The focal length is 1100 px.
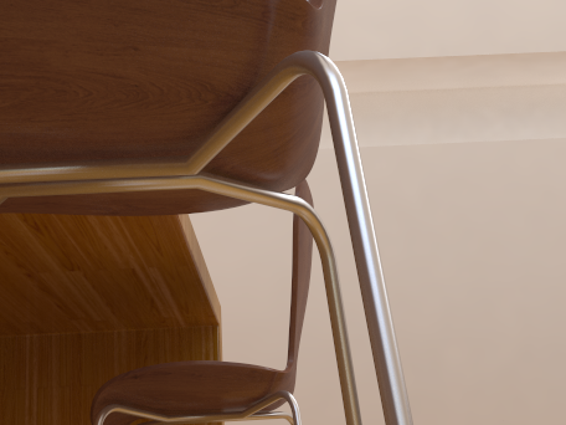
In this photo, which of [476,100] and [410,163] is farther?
[476,100]

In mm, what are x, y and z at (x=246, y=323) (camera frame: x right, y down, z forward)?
(-96, 292, 2886)

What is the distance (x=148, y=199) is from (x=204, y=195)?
40 millimetres

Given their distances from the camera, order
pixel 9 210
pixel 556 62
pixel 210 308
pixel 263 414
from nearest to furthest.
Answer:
1. pixel 9 210
2. pixel 263 414
3. pixel 210 308
4. pixel 556 62

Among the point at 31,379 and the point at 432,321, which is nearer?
the point at 31,379

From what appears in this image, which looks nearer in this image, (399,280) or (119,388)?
(119,388)

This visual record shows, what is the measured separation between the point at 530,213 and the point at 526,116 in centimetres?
44

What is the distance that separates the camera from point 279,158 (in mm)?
743

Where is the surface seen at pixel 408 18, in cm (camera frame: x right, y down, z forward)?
(36, -55, 315)

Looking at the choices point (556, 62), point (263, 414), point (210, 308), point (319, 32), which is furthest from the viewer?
point (556, 62)

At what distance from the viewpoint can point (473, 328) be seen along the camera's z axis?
9.40ft

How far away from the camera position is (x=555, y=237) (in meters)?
2.94

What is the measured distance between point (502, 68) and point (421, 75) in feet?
0.77

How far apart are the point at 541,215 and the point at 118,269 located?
62.0 inches

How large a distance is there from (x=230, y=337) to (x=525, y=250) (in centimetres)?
82

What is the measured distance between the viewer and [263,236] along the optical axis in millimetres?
2960

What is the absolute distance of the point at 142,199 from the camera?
0.79m

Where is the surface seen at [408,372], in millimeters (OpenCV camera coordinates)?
(328, 415, 2834)

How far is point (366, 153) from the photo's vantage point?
3026 millimetres

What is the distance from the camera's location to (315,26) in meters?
0.63

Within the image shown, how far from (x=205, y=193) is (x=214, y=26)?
219 millimetres

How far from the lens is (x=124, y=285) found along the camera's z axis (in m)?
1.80

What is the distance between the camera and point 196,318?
2.05 m
